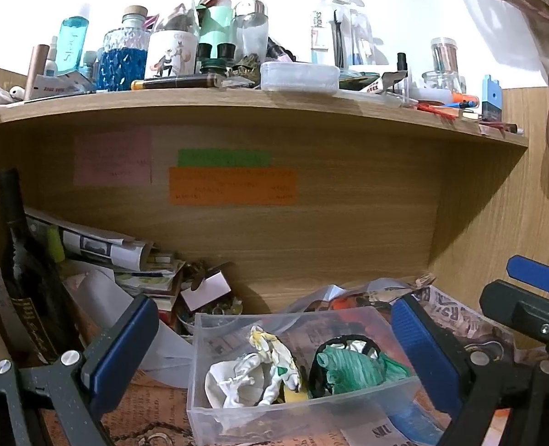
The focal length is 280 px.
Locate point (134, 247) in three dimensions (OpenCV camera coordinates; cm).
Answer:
(-17.7, 3.2, 32.4)

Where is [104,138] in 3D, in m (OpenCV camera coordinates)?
(-0.278, -0.136, 0.383)

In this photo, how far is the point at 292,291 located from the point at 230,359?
19.5 centimetres

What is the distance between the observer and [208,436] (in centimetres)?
21.5

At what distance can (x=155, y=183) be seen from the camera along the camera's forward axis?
1.386 feet

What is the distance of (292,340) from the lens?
0.417 metres

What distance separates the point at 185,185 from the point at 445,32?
64.8cm

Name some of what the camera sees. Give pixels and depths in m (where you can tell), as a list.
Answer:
- dark wine bottle (26, 270)
- wooden shelf (229, 105): 0.214 m
- clear plastic box (229, 419)
- black band (341, 341)

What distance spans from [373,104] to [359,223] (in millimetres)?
304

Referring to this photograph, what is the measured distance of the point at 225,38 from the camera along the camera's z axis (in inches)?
12.03

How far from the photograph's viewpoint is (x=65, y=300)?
0.247 meters

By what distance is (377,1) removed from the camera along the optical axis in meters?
0.408

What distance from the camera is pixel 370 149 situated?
47.1 centimetres

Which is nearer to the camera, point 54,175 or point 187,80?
point 187,80

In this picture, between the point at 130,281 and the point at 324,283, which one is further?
the point at 324,283

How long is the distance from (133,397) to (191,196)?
31.6cm

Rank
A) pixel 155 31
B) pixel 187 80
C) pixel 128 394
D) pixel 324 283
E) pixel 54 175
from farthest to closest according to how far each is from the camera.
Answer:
1. pixel 324 283
2. pixel 54 175
3. pixel 128 394
4. pixel 155 31
5. pixel 187 80

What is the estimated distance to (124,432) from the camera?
21.4 cm
